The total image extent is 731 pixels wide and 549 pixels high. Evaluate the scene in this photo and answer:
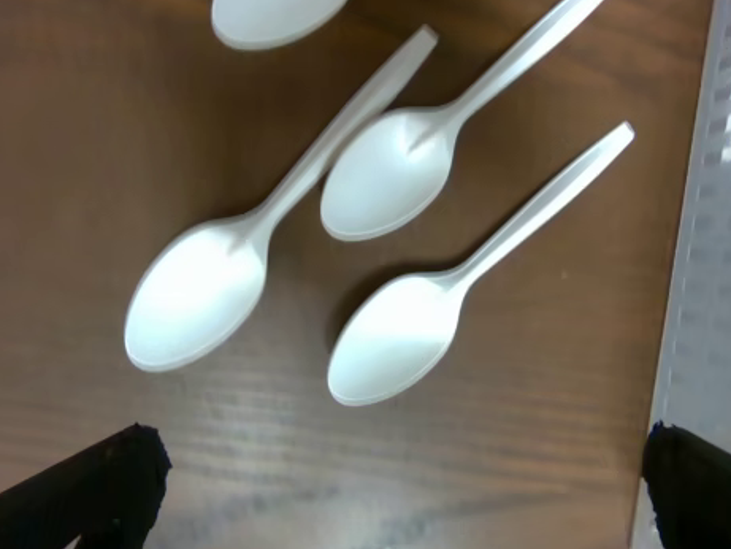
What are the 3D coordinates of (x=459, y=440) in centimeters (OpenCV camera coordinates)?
(4.1, 7.2, 22.0)

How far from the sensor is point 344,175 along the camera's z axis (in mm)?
192

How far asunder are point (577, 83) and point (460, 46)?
0.05m

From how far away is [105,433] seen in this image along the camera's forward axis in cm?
20.5

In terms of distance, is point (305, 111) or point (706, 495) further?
point (305, 111)

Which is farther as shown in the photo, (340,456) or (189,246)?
(340,456)

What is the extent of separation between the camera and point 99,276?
7.85 inches

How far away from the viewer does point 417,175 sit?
0.651ft

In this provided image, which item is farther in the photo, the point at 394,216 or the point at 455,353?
the point at 455,353

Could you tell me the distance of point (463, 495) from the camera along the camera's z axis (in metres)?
0.22

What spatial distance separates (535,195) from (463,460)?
11.8 cm

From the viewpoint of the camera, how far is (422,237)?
21.1cm

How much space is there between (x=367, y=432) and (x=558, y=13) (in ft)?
0.63

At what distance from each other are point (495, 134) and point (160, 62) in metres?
0.13

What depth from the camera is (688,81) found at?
217 millimetres

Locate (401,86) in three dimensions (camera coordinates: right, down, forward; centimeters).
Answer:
(1.5, -7.4, 20.3)

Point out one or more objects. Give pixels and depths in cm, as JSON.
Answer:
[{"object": "spoons", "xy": [394, 335], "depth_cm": 20.3}]

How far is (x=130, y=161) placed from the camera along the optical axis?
0.20 meters
